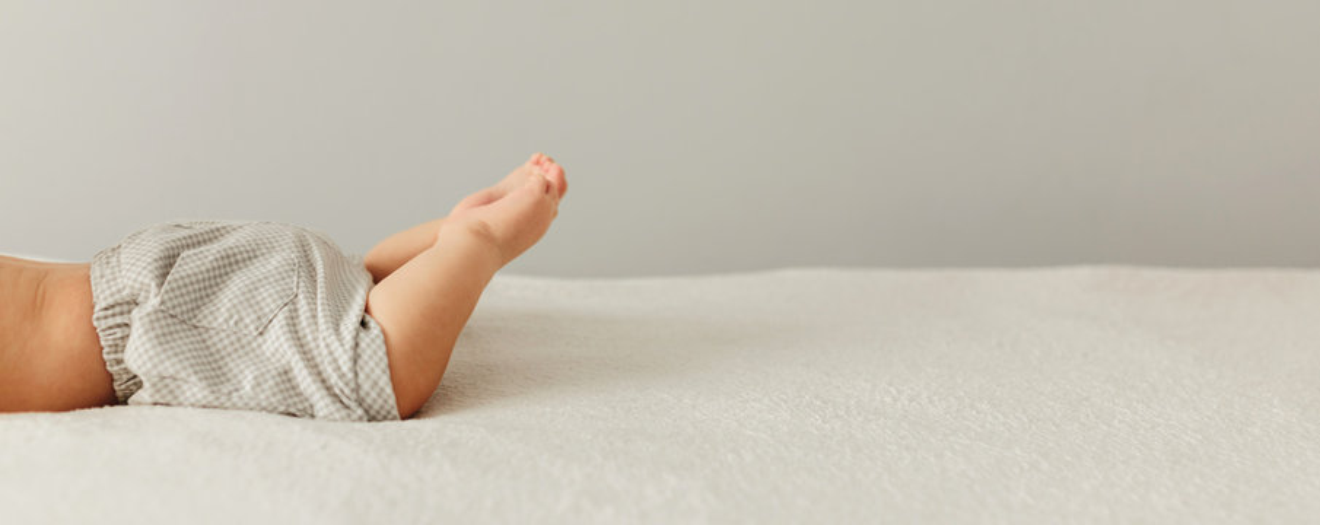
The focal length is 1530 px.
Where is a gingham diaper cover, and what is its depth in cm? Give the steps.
Position in the image: (239, 323)
Endpoints: (94, 288), (385, 355)
Apparent span = √((385 − 94)² + (355 − 288)²) = 299 px
Real span ≈ 21.0 cm
Distance from the camera = focal length × real span / apparent span = 1530 × 21.0 / 299 = 107.5 cm
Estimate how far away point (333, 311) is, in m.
1.089
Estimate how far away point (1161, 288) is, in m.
1.556
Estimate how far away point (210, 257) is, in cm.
111.6
